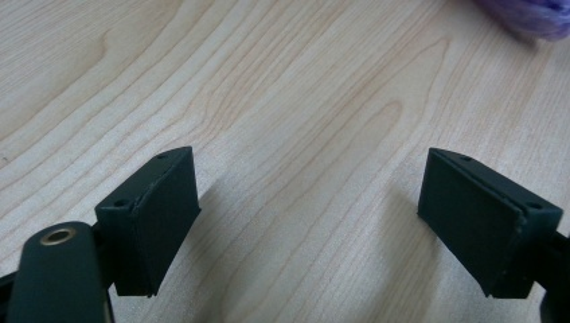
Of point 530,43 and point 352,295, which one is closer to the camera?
point 352,295

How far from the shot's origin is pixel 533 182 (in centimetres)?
10.6

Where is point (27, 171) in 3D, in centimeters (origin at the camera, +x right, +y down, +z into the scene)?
(-9.7, 0.4, 10.8)

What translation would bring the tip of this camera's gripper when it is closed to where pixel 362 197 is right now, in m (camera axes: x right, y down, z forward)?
(0.018, 0.005, -0.010)

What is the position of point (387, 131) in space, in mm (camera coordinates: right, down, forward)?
(41, -12, 116)

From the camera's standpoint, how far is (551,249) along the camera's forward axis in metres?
0.055

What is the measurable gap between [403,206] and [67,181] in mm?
122

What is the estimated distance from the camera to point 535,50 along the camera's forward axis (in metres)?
0.135

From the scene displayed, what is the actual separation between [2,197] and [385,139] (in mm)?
143

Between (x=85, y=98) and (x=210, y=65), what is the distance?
55 millimetres

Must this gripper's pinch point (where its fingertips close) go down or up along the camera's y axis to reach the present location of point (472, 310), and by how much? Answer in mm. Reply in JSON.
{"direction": "down", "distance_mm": 37}

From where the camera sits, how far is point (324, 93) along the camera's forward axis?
12.4 cm

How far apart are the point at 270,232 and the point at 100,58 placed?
4.44 inches

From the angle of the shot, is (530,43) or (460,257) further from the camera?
(530,43)

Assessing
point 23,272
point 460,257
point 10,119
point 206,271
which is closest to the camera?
point 23,272

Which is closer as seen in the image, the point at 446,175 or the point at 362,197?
the point at 446,175

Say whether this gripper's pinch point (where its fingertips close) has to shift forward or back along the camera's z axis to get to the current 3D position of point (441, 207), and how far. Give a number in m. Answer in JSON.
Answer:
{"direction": "back", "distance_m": 0.035}

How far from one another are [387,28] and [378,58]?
2.1 centimetres

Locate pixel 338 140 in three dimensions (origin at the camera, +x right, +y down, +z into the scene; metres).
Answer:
(0.021, -0.008, 0.114)

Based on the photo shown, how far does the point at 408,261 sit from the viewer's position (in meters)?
0.094

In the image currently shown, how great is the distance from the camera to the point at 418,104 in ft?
0.399

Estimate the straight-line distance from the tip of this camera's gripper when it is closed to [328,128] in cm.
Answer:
2.2

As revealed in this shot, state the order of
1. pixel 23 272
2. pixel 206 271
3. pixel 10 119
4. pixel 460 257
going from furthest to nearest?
pixel 10 119 > pixel 206 271 > pixel 460 257 > pixel 23 272

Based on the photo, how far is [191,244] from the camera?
9.7 cm

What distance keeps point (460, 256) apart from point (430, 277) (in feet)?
0.078

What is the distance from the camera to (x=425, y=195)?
0.309 feet

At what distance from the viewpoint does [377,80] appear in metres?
0.128
